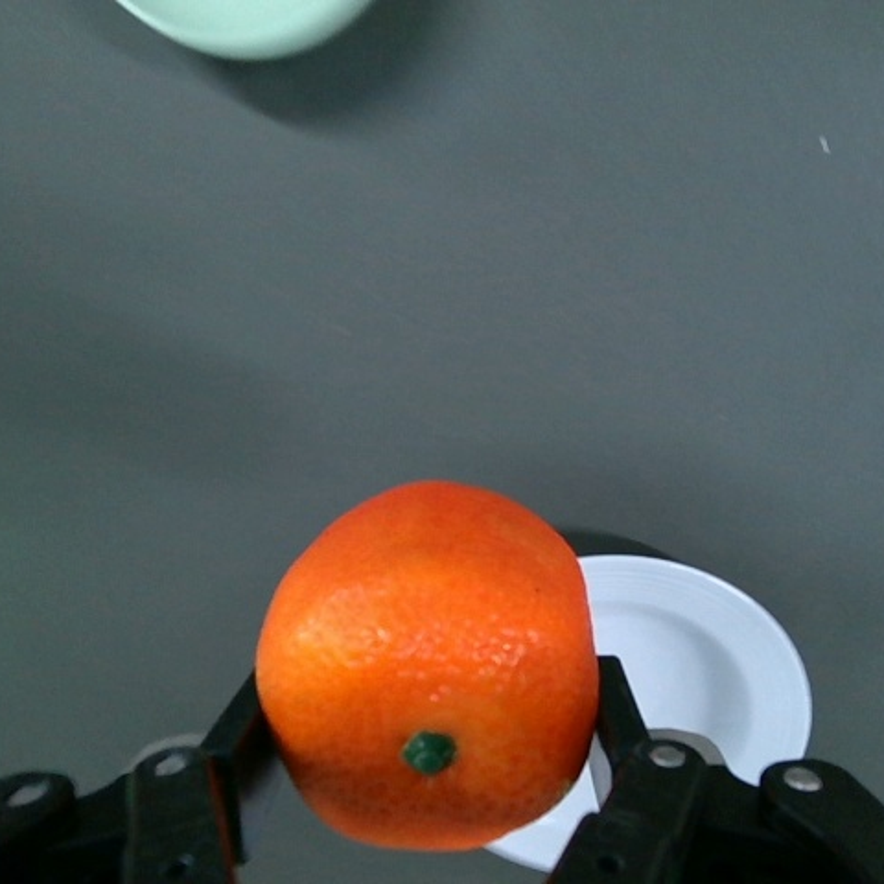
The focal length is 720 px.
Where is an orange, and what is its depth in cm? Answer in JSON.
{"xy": [430, 673], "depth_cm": 12.0}
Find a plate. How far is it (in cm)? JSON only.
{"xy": [711, 663], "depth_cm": 39.3}
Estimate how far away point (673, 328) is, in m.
0.348
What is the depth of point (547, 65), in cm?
31.0
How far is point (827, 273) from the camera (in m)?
0.335
